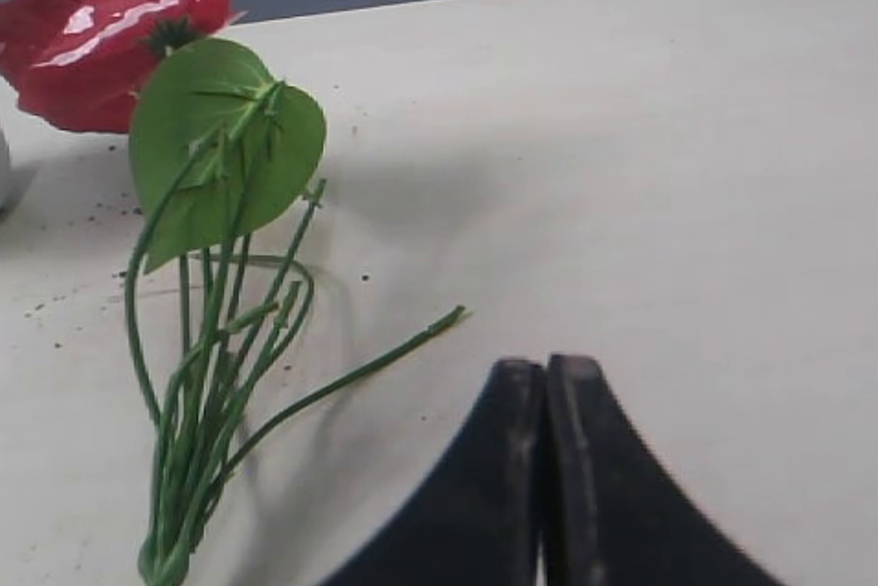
- With 200 millimeters more along my pointing direction, would I still be short of the red flower at (114, 26)? Write 1 for yes and 0 for no.
- 1
- Which direction and how far sideways to align the fingertips with the red flower at (114, 26)? Answer in a sentence.
- The arm's lateral step to align the jaws with the red flower at (114, 26) is 195 millimeters left.
